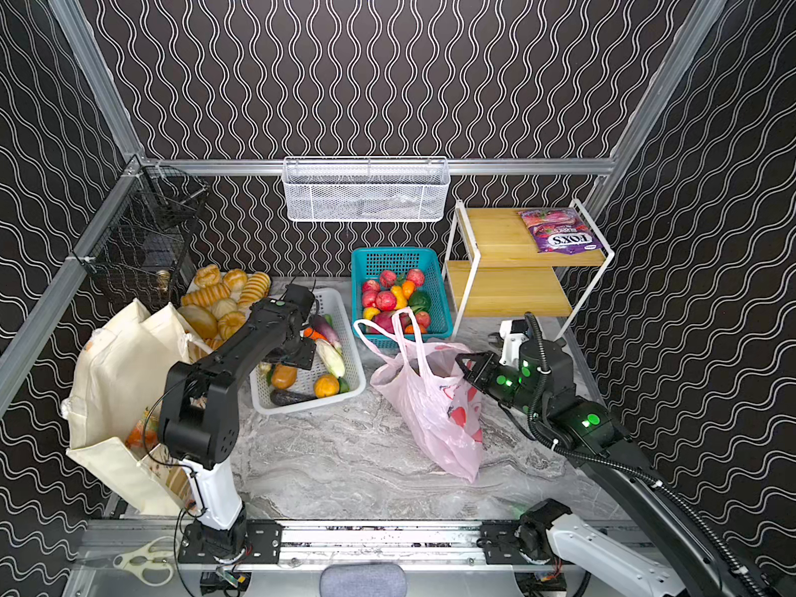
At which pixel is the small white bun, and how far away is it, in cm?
(221, 307), 109.1 cm
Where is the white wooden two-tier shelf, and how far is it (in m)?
(501, 262), 0.805 m
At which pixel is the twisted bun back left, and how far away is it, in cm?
(207, 275), 118.0 cm
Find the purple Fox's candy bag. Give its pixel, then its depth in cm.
(563, 229), 82.2 cm
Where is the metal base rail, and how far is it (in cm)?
(445, 543), 76.9 cm
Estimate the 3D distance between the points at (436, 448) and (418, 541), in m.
0.197
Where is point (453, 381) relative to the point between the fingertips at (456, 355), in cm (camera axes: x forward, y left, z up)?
-3.6, 1.7, -4.4
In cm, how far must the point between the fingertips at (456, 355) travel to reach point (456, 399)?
10.6
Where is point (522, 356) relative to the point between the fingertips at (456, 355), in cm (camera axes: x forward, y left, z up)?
-19.3, -4.2, 1.8
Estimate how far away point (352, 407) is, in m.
0.947
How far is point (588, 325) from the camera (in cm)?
108.3
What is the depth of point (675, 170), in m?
0.778
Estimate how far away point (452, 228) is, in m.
0.975
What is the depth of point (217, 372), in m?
0.514
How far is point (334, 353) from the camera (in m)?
0.993
